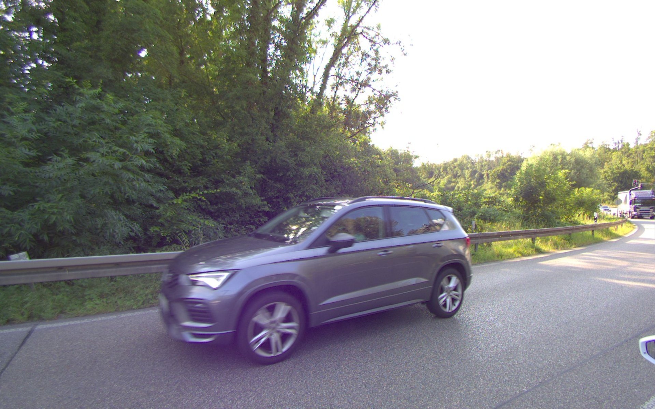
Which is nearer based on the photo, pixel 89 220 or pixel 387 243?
pixel 387 243

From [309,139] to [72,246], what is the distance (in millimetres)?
13317

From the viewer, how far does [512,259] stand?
9685 millimetres

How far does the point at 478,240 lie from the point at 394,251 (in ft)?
5.53

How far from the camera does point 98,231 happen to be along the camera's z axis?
582 cm

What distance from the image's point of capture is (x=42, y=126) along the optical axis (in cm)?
705

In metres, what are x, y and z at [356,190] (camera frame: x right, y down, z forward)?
(1.28, -0.78, 16.29)

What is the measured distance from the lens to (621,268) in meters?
8.47

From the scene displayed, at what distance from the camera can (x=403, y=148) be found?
84.9ft

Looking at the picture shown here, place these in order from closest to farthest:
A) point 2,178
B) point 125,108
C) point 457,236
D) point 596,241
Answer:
point 457,236 < point 2,178 < point 125,108 < point 596,241

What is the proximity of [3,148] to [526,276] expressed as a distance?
10711 mm

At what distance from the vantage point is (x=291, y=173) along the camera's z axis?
49.7ft

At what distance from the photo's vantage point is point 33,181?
5474 millimetres

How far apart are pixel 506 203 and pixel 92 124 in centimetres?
2714

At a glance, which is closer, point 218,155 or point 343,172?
point 218,155

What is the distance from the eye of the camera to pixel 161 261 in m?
5.43

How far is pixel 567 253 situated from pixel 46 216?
1377cm

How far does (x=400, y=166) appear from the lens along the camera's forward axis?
26.1 m

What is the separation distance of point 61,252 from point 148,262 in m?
1.57

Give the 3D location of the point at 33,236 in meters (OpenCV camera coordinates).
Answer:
(-4.55, 0.43, 5.17)

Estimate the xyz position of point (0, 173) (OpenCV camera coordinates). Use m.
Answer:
(-5.29, -0.51, 5.40)

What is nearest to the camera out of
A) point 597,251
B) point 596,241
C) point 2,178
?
point 2,178

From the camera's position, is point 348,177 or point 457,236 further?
point 348,177
